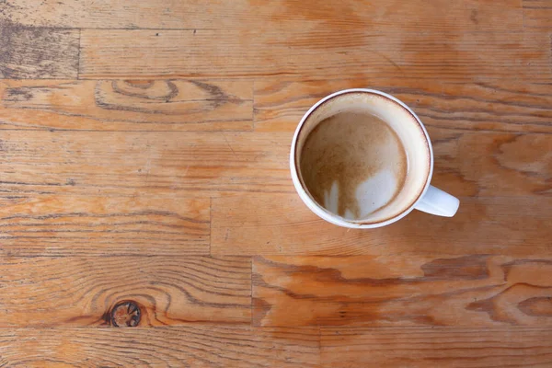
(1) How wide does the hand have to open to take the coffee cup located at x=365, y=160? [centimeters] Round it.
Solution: I'd say 9 cm.
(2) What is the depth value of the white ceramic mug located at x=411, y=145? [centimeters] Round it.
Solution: The camera is 41 cm from the white ceramic mug located at x=411, y=145.
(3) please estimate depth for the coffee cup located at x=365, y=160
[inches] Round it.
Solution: It's roughly 17 in from the lens.
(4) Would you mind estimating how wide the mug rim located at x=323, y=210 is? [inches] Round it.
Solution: I'd say 3 in.
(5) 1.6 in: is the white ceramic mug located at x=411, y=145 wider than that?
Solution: yes
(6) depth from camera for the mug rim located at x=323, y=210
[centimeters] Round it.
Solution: Depth: 39 cm.
